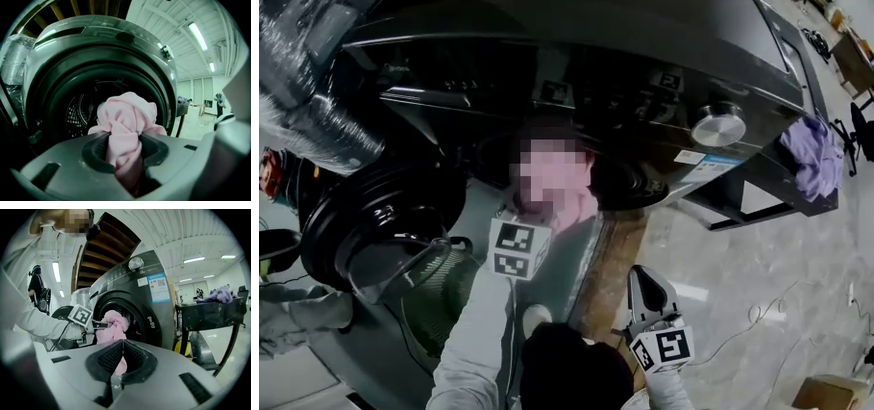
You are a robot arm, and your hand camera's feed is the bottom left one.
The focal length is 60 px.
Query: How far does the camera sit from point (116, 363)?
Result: Around 8.2 centimeters
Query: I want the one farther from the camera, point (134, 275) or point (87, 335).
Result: Point (134, 275)
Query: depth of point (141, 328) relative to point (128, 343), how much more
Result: Around 15.1 centimeters
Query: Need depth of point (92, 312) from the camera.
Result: Around 21.3 centimeters
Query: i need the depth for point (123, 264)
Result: Around 25.9 centimeters
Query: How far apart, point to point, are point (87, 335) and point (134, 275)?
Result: Around 31.3 centimeters
